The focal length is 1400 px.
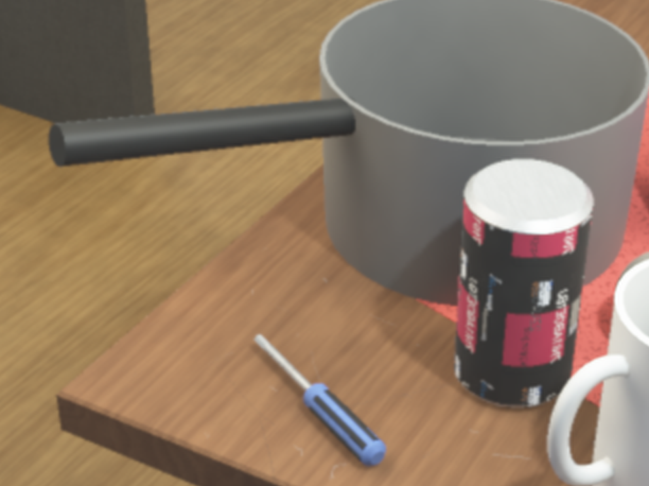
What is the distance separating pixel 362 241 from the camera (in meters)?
0.837

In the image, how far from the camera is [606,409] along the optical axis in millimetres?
666

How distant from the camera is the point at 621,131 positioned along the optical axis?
30.91 inches

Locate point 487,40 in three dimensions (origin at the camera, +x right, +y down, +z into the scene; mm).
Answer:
(109, -136, 934)

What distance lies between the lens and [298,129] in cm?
77.4

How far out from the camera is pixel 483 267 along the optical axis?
27.77 inches

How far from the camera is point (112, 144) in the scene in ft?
2.358

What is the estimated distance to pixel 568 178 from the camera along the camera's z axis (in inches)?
28.09

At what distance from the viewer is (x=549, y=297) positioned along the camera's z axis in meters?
0.706
